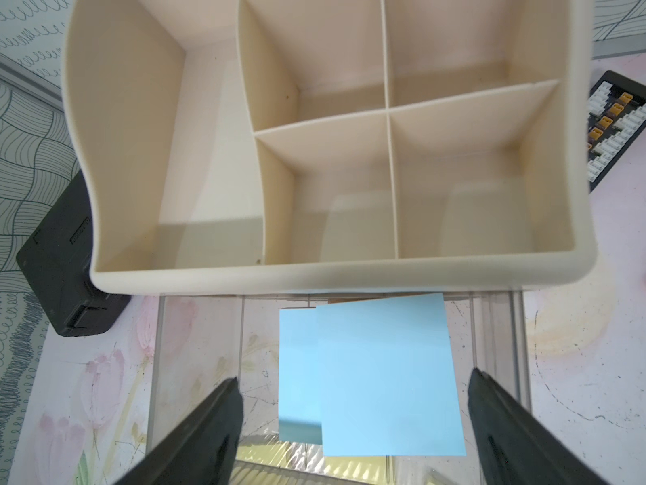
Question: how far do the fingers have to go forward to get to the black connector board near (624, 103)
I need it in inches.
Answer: 10.9 inches or so.

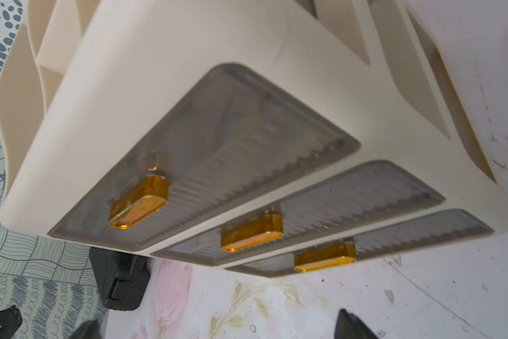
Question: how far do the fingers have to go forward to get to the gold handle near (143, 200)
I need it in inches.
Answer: 2.1 inches or so.

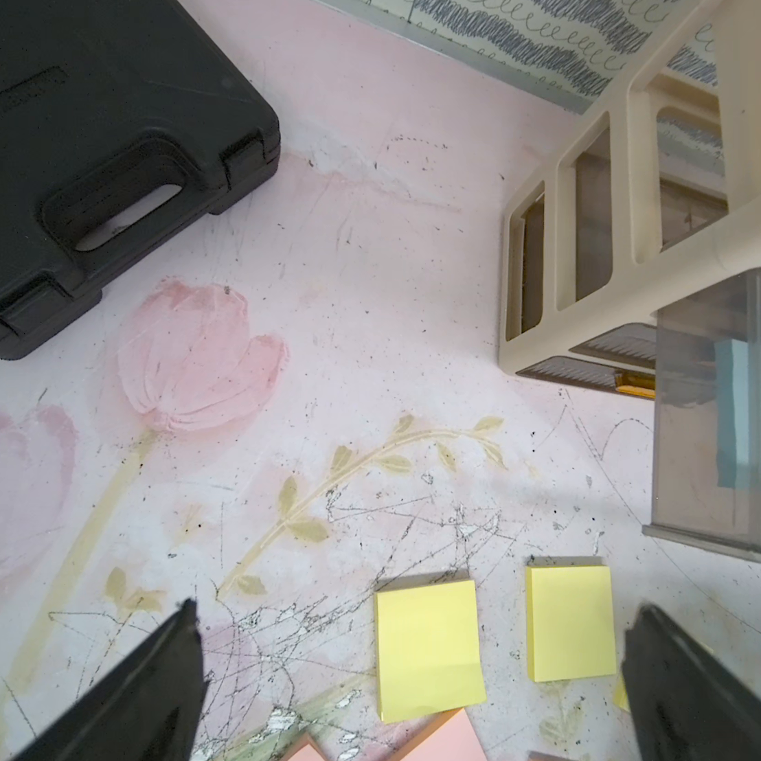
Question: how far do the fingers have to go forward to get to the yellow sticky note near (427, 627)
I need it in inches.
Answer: 6.3 inches or so.

